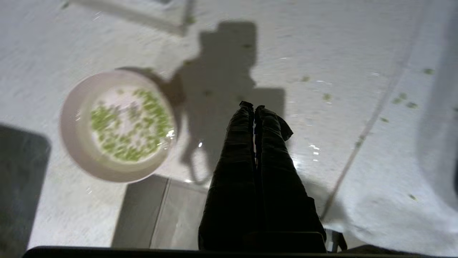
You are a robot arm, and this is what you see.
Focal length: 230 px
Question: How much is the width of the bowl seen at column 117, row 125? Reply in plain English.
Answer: It measures about 122 mm.

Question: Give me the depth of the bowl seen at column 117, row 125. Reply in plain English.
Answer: The bowl seen at column 117, row 125 sits about 283 mm away.

